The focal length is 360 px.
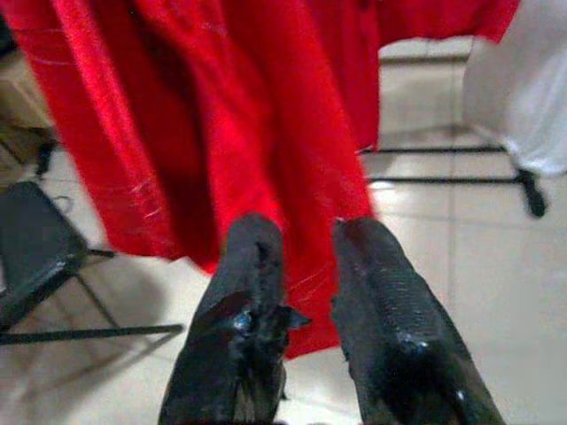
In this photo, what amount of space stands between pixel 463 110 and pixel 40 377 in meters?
1.403

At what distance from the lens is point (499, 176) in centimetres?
101.9

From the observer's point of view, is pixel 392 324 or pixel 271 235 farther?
pixel 271 235

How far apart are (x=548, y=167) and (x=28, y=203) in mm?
1358

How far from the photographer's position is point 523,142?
3.353ft

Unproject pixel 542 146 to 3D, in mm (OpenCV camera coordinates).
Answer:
(728, -173, 969)

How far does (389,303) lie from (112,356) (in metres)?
1.049

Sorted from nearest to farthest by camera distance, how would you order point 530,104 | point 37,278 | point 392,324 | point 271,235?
point 392,324
point 271,235
point 37,278
point 530,104

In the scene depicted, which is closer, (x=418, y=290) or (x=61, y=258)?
(x=418, y=290)

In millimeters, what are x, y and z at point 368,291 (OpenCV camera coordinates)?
(17, 15, 66)

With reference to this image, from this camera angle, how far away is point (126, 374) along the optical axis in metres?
0.891

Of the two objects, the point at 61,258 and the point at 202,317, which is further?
the point at 61,258

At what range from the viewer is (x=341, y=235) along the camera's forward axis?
0.282 feet

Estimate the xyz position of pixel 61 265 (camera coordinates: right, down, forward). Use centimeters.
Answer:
(-42.5, 10.9, 69.0)

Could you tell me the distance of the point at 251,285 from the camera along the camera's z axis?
0.224 ft

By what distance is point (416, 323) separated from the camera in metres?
0.058

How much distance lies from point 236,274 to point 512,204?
109.4 centimetres

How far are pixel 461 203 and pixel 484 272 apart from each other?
8.52 inches

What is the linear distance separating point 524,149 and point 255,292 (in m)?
1.219

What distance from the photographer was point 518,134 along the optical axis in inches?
40.03

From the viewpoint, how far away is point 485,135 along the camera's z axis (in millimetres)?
1084

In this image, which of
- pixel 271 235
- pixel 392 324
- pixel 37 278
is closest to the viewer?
pixel 392 324

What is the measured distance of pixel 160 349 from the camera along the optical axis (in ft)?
3.004
